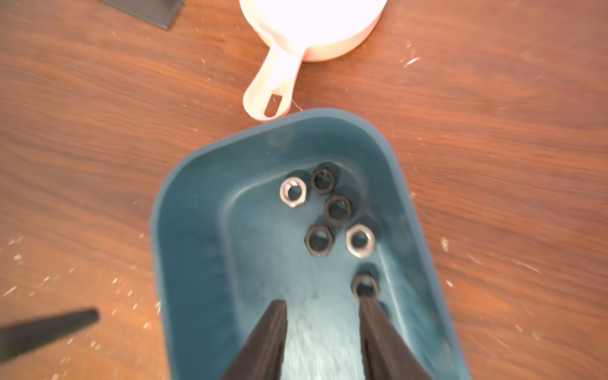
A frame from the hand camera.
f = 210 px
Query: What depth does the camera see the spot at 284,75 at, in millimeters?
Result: 201 millimeters.
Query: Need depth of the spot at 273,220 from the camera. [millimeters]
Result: 204 millimeters.
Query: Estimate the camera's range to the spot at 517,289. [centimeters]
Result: 17.2 centimeters.
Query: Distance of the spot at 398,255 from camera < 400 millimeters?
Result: Yes.
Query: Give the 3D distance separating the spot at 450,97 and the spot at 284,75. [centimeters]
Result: 15.9 centimeters.
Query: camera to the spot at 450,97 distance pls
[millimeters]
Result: 205 millimeters.
